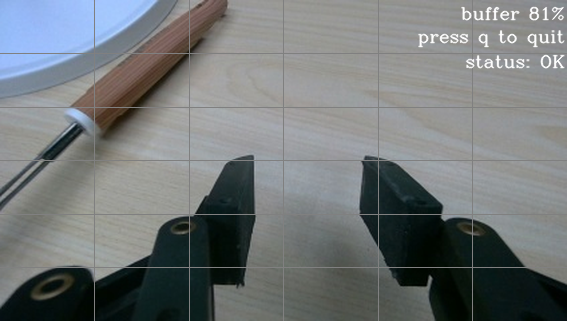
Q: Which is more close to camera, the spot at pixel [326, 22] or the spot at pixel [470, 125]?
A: spot at pixel [470, 125]
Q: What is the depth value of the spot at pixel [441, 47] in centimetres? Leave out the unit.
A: 17.4
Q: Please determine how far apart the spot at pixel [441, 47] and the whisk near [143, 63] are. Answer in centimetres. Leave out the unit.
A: 17.3
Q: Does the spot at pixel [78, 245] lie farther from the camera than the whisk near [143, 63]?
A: no
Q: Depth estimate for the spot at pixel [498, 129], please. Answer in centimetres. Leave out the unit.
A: 14.4
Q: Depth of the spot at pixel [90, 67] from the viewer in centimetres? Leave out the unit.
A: 17.7
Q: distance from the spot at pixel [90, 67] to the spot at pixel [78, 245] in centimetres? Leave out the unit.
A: 11.0
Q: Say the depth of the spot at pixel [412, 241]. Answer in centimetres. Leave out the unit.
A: 7.0
